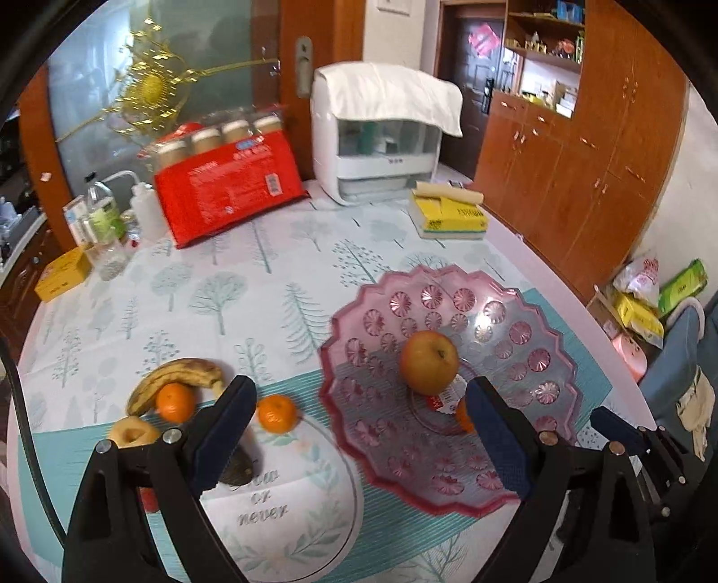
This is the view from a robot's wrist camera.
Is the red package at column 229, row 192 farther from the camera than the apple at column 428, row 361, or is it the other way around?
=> the red package
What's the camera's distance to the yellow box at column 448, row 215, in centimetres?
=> 45.4 centimetres
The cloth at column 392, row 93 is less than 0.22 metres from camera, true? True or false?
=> false
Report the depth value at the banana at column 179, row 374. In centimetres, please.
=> 25.2 centimetres
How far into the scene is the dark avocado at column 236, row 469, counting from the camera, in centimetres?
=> 19.1 centimetres
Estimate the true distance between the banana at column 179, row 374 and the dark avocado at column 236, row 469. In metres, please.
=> 0.128 metres
